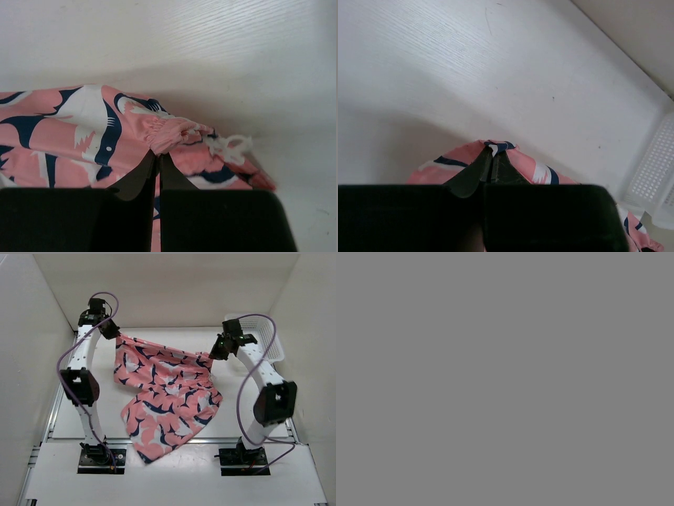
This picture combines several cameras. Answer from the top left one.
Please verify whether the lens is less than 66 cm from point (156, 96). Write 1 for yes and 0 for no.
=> 1
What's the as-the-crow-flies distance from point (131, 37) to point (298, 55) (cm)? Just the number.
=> 22.3
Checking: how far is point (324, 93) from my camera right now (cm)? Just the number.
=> 23.9
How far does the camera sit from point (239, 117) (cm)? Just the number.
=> 28.4
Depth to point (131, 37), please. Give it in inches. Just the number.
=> 11.9
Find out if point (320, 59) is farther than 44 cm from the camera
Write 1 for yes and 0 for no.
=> 0
